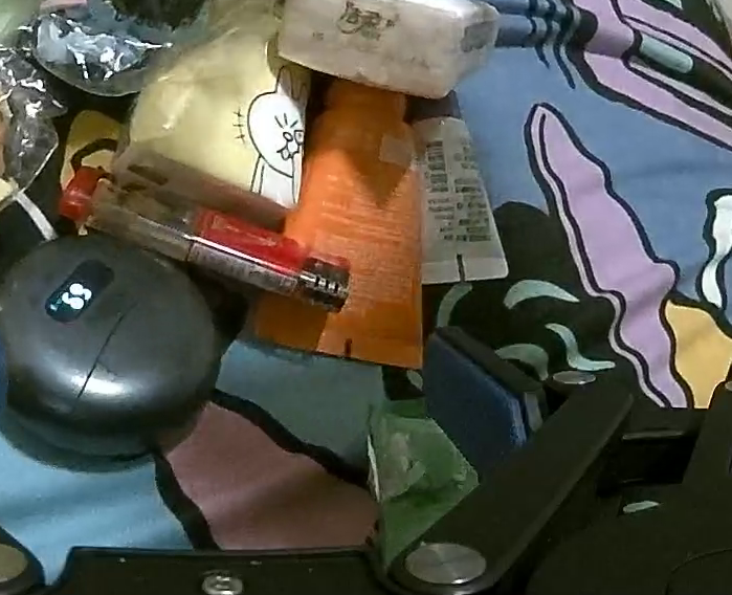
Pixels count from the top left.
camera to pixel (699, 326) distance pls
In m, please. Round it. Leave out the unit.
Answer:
0.32
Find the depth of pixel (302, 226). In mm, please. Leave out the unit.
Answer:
237
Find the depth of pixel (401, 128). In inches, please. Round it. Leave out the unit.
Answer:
10
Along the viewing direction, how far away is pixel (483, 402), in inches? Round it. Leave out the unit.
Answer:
5
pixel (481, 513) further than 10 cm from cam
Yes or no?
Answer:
No
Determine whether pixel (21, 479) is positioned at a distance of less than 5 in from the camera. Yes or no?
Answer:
No
